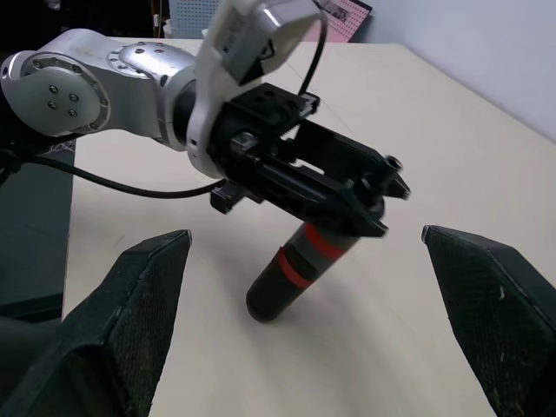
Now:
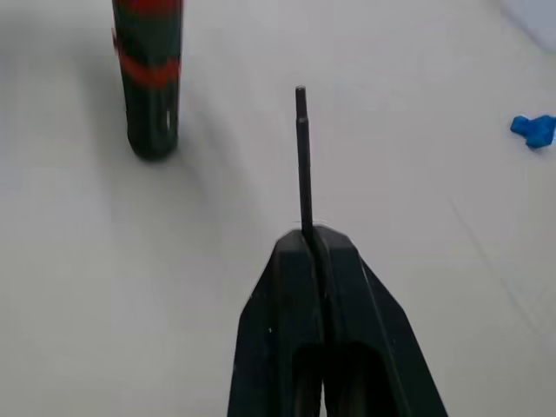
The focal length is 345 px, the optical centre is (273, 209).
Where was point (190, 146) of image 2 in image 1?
[308, 312]
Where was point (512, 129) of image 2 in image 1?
out of view
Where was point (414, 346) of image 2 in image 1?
on the gripper
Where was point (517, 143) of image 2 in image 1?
out of view
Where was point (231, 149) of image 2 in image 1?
[343, 311]
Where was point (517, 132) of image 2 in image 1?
out of view
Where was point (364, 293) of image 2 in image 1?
on the gripper
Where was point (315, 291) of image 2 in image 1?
on the gripper
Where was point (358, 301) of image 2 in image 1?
on the gripper
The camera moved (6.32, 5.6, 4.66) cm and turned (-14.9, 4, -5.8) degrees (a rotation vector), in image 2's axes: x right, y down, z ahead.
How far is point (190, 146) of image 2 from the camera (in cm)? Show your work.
Same point in image 1: (308, 312)
Lens distortion: small
Without the rotation = (308, 312) rotated by (14.9, -4, 5.8) degrees = (277, 221)
Parallax in x = 277 - 190 = 87 px
Pixels from centre = 277 - 273 = 4 px
Depth = (focal length × move right - pixels from centre × move ahead) / parallax = (345 × 6.32 - 4 × 4.66) / 87 = (2180.4 - 18.64) / 87 = 2161.76 / 87 = 24.8 cm
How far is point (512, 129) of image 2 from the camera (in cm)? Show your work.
Same point in image 1: out of view, so can't triangulate
Depth by eye ≈ 36.9 cm
